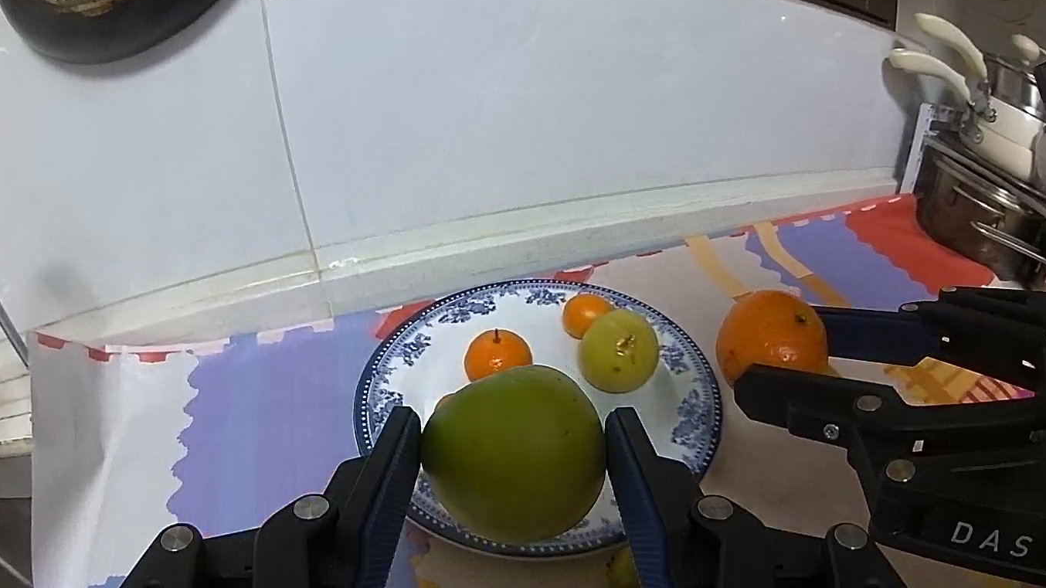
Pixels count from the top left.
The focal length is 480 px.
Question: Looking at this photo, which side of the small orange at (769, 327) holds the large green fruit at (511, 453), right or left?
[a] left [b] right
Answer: [a]

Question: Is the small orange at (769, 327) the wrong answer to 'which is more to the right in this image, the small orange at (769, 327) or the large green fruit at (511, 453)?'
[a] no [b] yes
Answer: [a]

